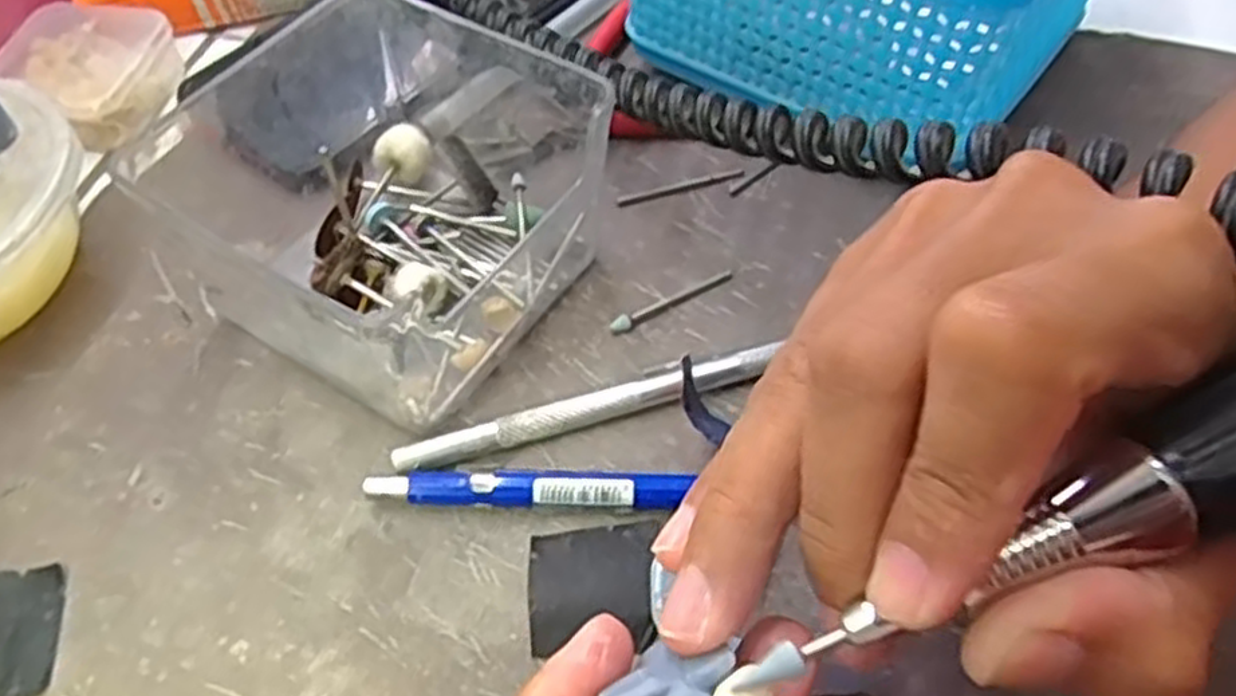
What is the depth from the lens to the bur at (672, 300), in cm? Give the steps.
Opposite edges: (609, 330), (733, 279)
Actual size across the line of sight: about 4.0 cm
Apparent size = sqrt((733 - 609)^2 + (330 - 279)^2) = 134 px
Focal length: about 940 px
Distance from the camera = focal length * actual size / apparent size = 940 * 4.0 / 134 = 28.1 cm
